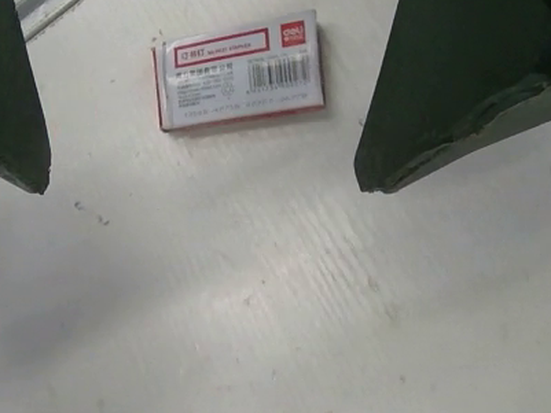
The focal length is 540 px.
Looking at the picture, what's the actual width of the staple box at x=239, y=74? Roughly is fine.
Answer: The breadth of the staple box at x=239, y=74 is about 0.04m.
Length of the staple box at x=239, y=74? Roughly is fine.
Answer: Based on the photo, the length of the staple box at x=239, y=74 is estimated at 0.07m.
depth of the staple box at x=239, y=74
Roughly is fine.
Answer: From the viewpoint of this photo, the staple box at x=239, y=74 is 0.23m away.
